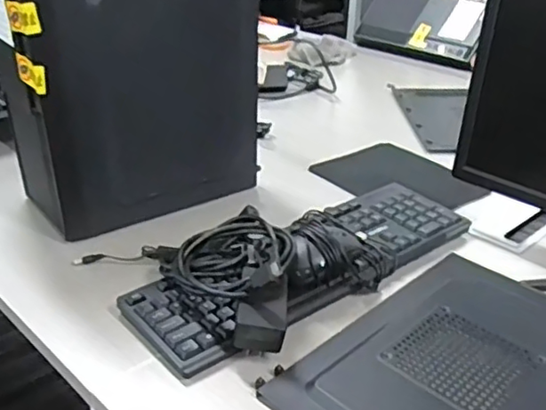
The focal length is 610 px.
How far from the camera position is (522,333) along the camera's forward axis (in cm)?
61.7

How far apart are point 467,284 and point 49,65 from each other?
0.517 metres

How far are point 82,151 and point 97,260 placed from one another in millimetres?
133

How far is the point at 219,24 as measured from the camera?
30.62 inches

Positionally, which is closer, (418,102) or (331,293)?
(331,293)

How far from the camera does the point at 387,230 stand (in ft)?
2.520

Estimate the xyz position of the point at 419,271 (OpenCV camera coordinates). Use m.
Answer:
(0.173, 0.080, 0.724)

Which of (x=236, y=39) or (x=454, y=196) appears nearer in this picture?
(x=236, y=39)

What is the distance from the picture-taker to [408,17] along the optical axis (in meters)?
1.572

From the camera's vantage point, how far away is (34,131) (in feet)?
2.466

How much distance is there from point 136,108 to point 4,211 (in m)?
0.394

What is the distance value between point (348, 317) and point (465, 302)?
4.95 inches

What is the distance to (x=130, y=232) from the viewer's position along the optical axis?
817mm

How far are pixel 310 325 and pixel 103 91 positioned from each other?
1.198ft

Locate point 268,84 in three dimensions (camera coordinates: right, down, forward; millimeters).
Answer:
(-11, -241, 1271)

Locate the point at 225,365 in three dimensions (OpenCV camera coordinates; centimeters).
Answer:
(-4.6, 15.5, 57.4)

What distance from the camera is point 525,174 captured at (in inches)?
30.38

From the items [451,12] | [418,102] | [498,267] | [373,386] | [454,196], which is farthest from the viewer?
[451,12]

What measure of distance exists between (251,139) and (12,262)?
36.3cm

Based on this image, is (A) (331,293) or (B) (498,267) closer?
(A) (331,293)

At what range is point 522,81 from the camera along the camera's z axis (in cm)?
73.3

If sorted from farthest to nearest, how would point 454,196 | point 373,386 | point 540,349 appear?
1. point 454,196
2. point 540,349
3. point 373,386

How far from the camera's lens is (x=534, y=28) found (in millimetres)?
707
